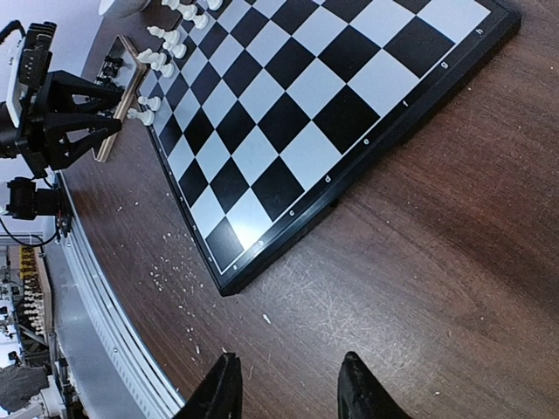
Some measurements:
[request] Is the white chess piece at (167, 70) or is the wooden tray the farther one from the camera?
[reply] the wooden tray
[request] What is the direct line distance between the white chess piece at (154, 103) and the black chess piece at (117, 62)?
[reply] 0.215 m
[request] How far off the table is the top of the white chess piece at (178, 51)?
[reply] 0.030 m
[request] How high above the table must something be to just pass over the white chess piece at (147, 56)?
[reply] 0.045 m
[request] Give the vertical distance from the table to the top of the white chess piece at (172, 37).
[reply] 0.050 m
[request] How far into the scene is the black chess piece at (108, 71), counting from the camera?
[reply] 0.409 m
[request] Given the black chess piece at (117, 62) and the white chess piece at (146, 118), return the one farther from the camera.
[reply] the black chess piece
